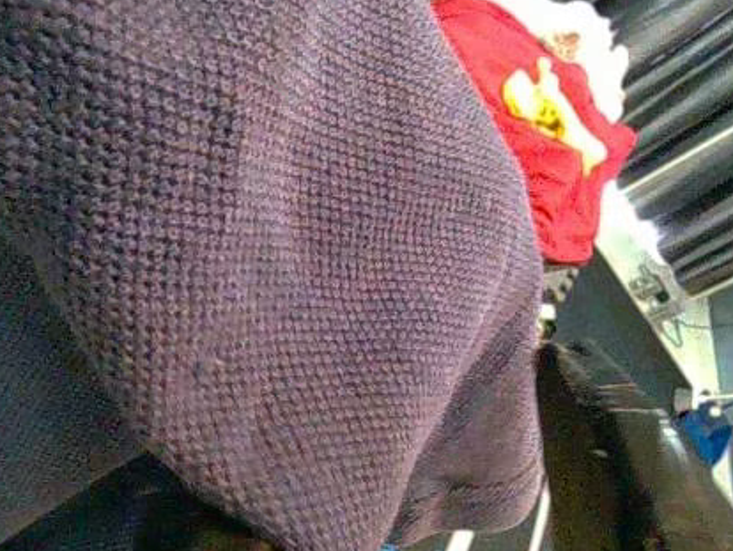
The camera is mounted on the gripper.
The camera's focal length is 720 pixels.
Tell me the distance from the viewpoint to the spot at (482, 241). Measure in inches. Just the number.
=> 3.9
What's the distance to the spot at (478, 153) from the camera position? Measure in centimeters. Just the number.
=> 10.1
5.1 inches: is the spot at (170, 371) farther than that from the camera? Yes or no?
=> no
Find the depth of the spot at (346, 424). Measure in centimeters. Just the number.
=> 7.9
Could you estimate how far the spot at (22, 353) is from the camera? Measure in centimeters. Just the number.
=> 8.5
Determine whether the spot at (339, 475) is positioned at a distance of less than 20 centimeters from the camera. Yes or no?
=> yes
